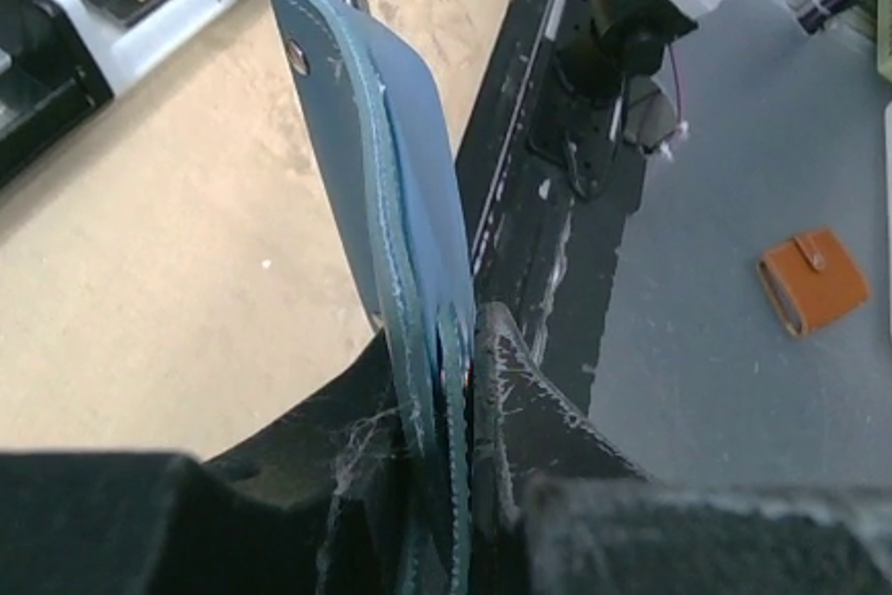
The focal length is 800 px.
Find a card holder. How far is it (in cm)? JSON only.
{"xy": [815, 284], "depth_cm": 70.2}
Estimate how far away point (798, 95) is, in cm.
85.1
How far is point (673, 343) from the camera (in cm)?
63.0
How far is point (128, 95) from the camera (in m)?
0.530
